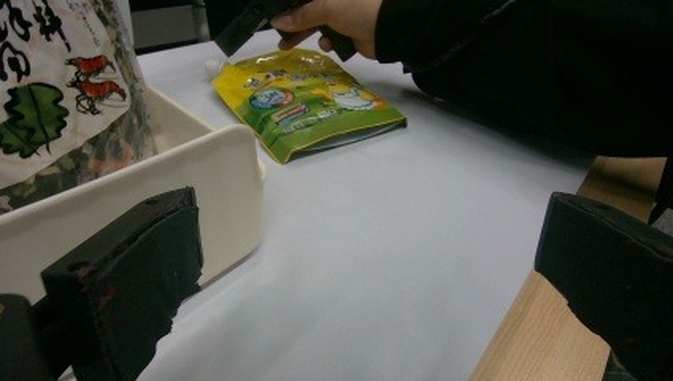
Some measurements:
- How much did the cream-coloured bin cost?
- The photo can't show what the bin cost.
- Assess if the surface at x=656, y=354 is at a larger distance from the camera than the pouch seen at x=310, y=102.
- No.
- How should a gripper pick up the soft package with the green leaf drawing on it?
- Grip it gently but securely near its top, without squeezing hard enough to burst it or crush what's inside.
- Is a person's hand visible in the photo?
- Yes, near the top.
